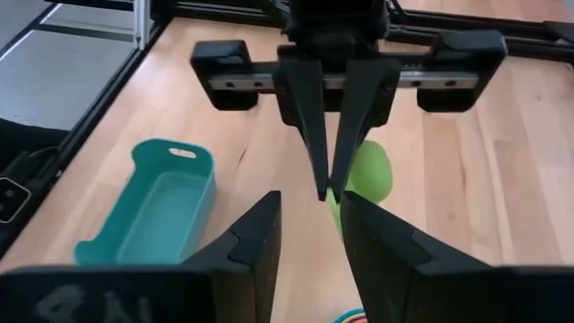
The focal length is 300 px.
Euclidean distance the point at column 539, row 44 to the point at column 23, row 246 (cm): 79.3
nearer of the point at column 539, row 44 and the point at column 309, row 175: point at column 309, row 175
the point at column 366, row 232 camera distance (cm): 8.3
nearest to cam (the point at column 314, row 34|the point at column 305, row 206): point at column 314, row 34
